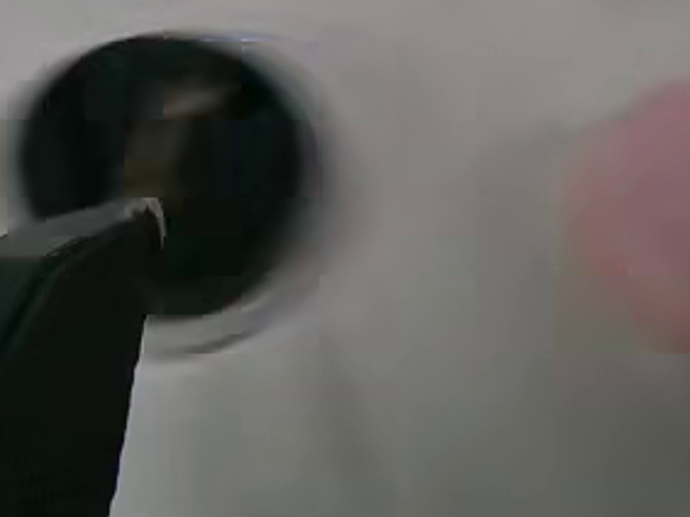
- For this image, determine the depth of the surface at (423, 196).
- 19.0 centimeters.
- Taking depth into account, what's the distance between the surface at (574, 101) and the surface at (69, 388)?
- 15.1 centimeters.
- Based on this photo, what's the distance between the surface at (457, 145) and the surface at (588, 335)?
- 4.9 centimeters.
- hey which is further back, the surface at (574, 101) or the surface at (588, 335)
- The surface at (574, 101).
